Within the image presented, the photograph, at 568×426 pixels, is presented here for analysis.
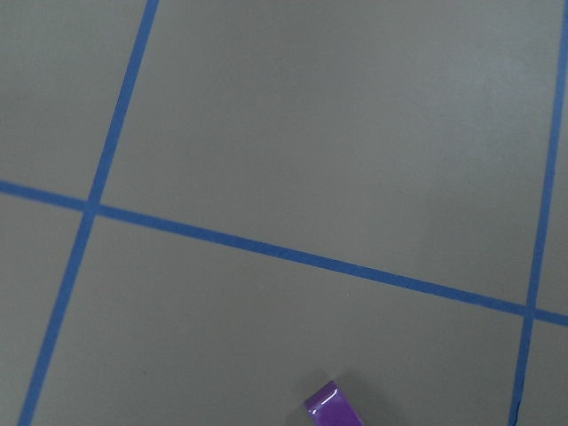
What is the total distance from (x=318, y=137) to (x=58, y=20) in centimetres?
24.8

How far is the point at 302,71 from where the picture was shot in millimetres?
377

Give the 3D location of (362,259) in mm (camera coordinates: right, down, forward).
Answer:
(69, 39, 365)

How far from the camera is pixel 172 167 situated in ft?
1.163

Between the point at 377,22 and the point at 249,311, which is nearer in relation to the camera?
the point at 249,311

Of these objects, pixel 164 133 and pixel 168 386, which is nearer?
pixel 168 386

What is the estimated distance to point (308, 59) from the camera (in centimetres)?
37.9

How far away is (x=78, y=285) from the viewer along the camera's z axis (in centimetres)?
33.5

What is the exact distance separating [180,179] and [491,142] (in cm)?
29.0

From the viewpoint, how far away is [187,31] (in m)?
0.369

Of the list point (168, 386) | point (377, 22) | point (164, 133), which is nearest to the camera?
point (168, 386)

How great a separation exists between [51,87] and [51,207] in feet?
0.337

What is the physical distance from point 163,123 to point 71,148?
0.079 m

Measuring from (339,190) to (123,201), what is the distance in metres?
0.186

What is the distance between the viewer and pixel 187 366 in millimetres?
338

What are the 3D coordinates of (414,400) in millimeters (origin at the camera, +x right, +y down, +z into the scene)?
(112, 160, 356)

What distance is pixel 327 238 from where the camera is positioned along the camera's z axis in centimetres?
36.3

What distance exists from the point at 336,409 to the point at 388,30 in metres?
0.343

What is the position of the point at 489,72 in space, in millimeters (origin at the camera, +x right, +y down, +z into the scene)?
(199, -139, 399)

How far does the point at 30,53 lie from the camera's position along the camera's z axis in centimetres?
35.1

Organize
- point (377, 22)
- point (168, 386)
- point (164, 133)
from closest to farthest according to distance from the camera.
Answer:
point (168, 386) < point (164, 133) < point (377, 22)

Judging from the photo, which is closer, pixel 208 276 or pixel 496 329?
pixel 208 276

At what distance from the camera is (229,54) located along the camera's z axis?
37.1 cm
